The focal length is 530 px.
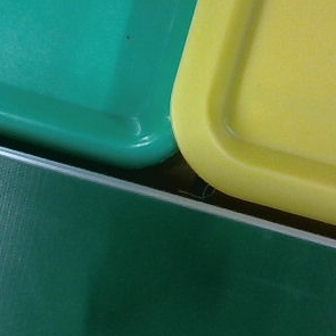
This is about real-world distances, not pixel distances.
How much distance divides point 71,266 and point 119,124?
0.254 ft

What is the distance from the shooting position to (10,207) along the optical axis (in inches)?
6.69

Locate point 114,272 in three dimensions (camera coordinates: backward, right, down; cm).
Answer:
(-17.2, -1.8, 3.4)

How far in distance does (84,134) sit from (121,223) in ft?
0.182

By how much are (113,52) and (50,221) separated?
3.78 inches

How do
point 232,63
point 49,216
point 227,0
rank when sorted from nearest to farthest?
1. point 49,216
2. point 227,0
3. point 232,63

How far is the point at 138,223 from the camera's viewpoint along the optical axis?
17.2 cm

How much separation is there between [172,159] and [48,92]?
0.064 metres

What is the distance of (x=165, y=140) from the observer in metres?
0.214

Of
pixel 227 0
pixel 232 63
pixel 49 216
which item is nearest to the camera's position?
pixel 49 216

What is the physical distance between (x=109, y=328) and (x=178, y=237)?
0.124 feet

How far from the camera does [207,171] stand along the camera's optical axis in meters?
0.211

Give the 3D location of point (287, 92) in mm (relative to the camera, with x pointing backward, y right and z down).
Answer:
(-239, 52, -33)

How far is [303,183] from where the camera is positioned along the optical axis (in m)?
0.214

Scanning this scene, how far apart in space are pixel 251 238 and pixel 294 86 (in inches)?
3.66

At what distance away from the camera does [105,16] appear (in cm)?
23.5

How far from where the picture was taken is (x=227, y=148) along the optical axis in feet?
0.706

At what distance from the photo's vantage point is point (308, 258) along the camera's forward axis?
174 millimetres

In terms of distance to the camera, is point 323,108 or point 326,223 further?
point 323,108

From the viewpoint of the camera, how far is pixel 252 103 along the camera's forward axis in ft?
0.784

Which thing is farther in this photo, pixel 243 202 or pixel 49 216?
pixel 243 202

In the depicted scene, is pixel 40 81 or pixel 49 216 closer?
pixel 49 216

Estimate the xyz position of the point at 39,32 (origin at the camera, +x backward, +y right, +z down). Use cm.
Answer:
(-23.4, -5.8, -6.1)
